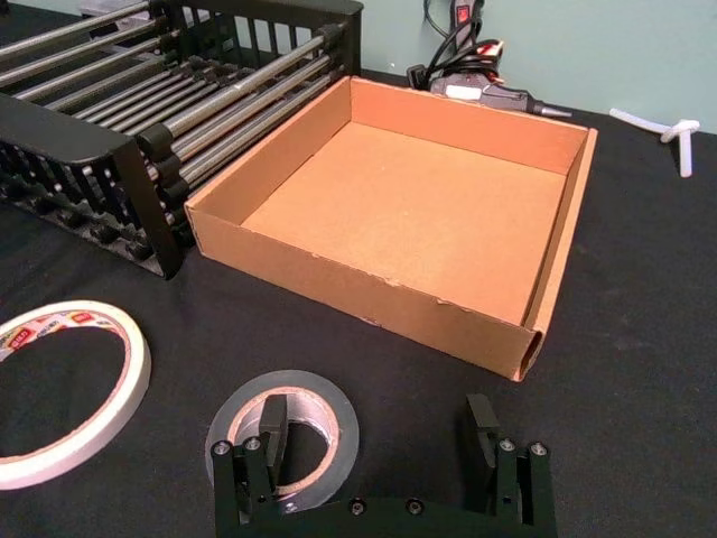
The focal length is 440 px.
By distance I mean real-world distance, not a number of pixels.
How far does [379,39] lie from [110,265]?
352 millimetres

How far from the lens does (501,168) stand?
0.344 metres

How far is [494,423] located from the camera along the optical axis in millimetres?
164

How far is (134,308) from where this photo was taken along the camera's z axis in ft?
0.812

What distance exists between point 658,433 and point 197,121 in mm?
281

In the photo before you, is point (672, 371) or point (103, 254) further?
point (103, 254)

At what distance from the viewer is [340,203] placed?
0.312 m

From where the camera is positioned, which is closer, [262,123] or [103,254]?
[103,254]

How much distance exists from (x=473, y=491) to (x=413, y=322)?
0.080 meters

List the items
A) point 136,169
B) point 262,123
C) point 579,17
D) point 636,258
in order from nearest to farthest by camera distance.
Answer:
point 136,169 < point 636,258 < point 262,123 < point 579,17

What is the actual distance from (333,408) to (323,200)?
16.6 cm

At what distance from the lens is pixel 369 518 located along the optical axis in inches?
4.54

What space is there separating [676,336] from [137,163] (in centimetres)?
29.0

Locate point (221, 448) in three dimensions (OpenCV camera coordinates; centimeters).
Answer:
(-4.8, 6.0, 15.2)

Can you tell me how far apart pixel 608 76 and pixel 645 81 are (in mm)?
29

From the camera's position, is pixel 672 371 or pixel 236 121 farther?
pixel 236 121

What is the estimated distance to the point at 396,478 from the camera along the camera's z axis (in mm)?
183

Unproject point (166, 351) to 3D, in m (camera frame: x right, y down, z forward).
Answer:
(-0.101, 0.039, 0.227)

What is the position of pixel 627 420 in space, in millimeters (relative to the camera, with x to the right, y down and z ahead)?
(122, 66, 199)

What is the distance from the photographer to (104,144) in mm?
202

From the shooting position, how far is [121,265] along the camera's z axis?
10.73 inches

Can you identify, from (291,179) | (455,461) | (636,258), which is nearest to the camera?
(455,461)

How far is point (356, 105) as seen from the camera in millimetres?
384
